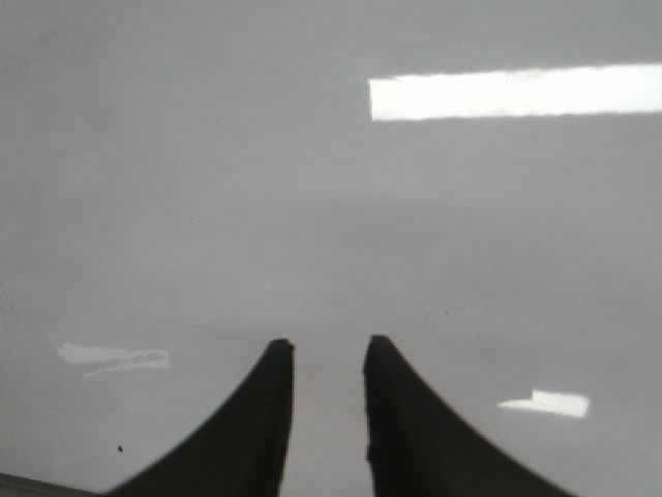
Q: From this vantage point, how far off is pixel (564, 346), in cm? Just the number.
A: 23.6
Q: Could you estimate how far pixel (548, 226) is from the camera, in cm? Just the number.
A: 24.4
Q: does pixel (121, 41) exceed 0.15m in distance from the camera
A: yes
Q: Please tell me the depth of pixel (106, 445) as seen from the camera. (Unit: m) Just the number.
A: 0.271
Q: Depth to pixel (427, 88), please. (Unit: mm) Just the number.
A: 264
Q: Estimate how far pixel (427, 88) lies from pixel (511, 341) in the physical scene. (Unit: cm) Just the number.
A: 13.3
